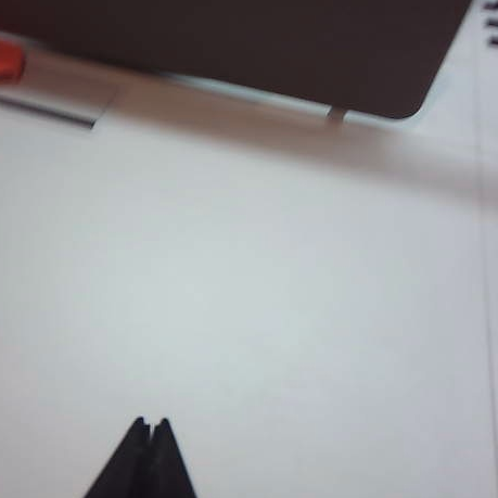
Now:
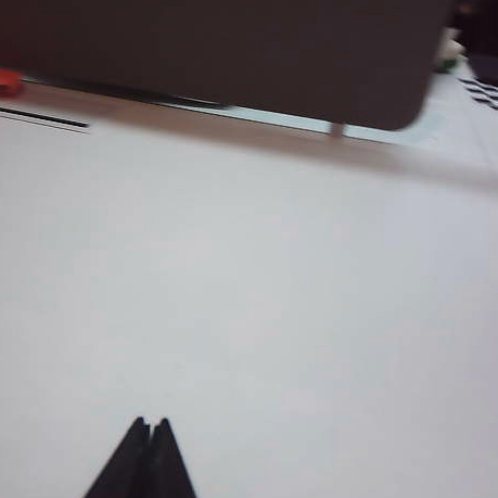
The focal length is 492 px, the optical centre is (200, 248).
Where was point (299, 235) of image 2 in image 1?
[290, 274]
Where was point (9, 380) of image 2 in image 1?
[66, 451]
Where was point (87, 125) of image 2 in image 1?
[92, 121]
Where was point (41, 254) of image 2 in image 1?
[73, 313]
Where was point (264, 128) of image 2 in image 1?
[266, 112]
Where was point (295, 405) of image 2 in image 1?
[274, 465]
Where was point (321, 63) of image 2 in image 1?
[325, 59]
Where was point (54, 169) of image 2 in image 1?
[71, 195]
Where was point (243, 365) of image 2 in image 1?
[237, 428]
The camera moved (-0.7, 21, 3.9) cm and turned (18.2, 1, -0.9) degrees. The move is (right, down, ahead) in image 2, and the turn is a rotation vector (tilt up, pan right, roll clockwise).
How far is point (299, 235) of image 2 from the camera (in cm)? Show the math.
Match in image 1: (290, 274)
Lens distortion: small
With the camera's turn undone = (290, 274) rotated by (-18.2, -1, 0.9) degrees = (285, 440)
Parallax in y = 440 - 235 = 205 px
Pixels from centre = 440 - 248 = 192 px
Depth = (focal length * move down - pixels from centre * move ahead) / parallax = (492 * 21 - 192 * 3.9) / 205 = (10332 - 748.8) / 205 = 9583.2 / 205 = 46.7 cm
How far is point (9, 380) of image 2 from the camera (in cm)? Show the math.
Match in image 1: (66, 451)
Lens distortion: small
With the camera's turn undone = (66, 451) rotated by (-18.2, -1, 0.9) degrees = (21, 669)
Parallax in y = 669 - 380 = 289 px
Pixels from centre = 669 - 248 = 421 px
Depth = (focal length * move down - pixels from centre * move ahead) / parallax = (492 * 21 - 421 * 3.9) / 289 = (10332 - 1641.9) / 289 = 8690.1 / 289 = 30.1 cm
